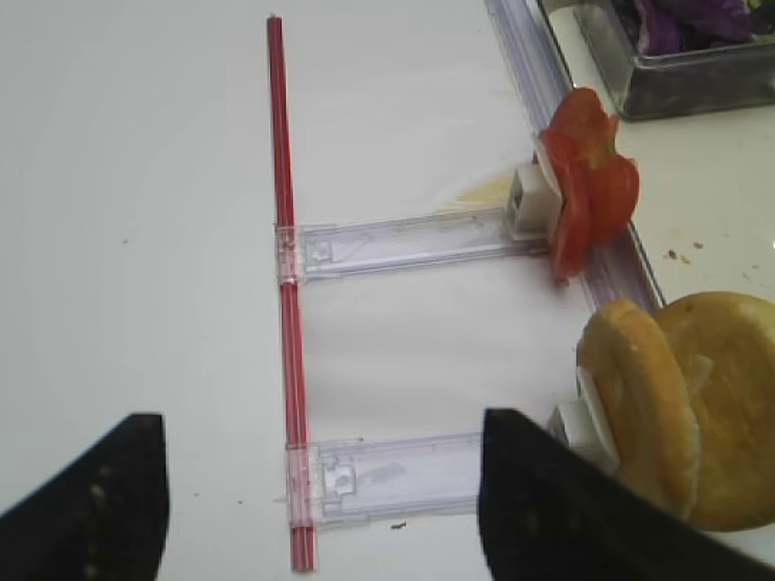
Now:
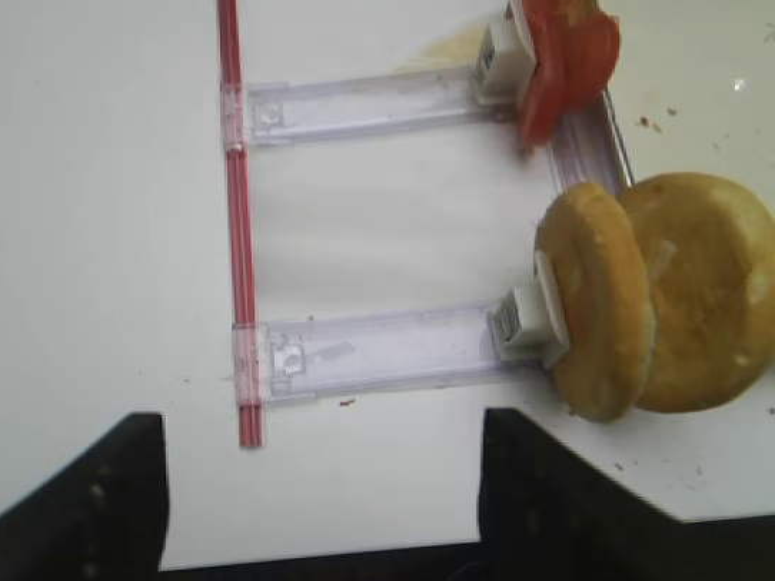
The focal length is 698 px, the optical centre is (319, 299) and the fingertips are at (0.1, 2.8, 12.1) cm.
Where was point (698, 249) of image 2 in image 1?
[734, 362]
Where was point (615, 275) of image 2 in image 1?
[653, 379]
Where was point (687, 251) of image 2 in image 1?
[723, 364]
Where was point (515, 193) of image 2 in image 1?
[552, 321]
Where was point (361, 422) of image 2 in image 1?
[411, 546]
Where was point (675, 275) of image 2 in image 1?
[715, 388]
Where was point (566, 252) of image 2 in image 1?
[606, 366]
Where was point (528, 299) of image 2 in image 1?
[573, 415]
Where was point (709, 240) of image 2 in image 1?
[743, 352]
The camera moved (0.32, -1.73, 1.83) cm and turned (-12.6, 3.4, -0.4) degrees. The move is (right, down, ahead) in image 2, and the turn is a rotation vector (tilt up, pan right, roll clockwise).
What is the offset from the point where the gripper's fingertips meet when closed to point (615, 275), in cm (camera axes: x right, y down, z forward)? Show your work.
Match in image 1: (653, 379)
Lens distortion: small
Without the rotation = (653, 379) rotated by (12.6, -3.4, 0.4) degrees = (603, 227)
Parallax in y = 227 - 275 = -48 px
Pixels from centre = 227 - 299 = -72 px
Depth = (focal length * move down - pixels from centre * move ahead) / parallax = (698 * (-1.73) - (-72) * 1.83) / (-48) = (-1207.54 - (-131.76)) / (-48) = -1075.78 / (-48) = 22.4 cm
Right of the camera = (x - centre x) * depth / focal length = (615 - 319) * 22.4 / 698 = 9.5 cm
Down from the camera = (y - centre y) * depth / focal length = (275 - 299) * 22.4 / 698 = -0.8 cm
Offset = (right, down, depth) - fingertips = (9.5, -0.8, 22.4) - (0.1, 2.8, 12.1) = (9.4, -3.6, 10.3) cm
Would closing now pinch that exact spot? no
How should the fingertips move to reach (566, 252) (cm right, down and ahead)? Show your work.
Match in image 1: (606, 366)
Lens distortion: small
Without the rotation = (606, 366) rotated by (12.6, -3.4, 0.4) degrees = (559, 214)
Parallax in y = 214 - 252 = -38 px
Pixels from centre = 214 - 299 = -85 px
Depth = (focal length * move down - pixels from centre * move ahead) / parallax = (698 * (-1.73) - (-85) * 1.83) / (-38) = (-1207.54 - (-155.55)) / (-38) = -1051.99 / (-38) = 27.7 cm
Right of the camera = (x - centre x) * depth / focal length = (566 - 319) * 27.7 / 698 = 9.8 cm
Down from the camera = (y - centre y) * depth / focal length = (252 - 299) * 27.7 / 698 = -1.9 cm
Offset = (right, down, depth) - fingertips = (9.8, -1.9, 27.7) - (0.1, 2.8, 12.1) = (9.7, -4.7, 15.6) cm
Would closing now pinch that exact spot? no
